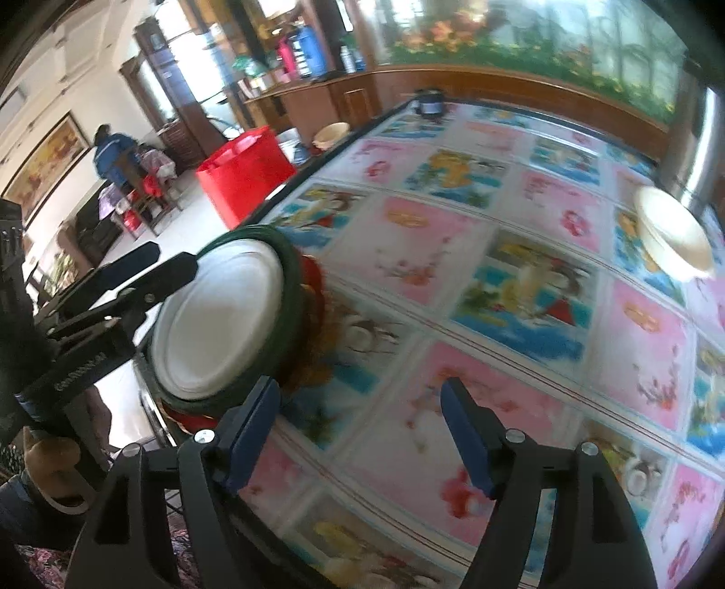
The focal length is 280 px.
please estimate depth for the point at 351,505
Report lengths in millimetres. 164
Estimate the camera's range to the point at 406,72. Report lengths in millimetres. 967
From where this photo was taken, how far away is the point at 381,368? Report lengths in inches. 8.7
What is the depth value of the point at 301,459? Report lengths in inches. 7.6
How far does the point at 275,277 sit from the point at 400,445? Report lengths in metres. 0.154
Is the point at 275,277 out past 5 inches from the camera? yes
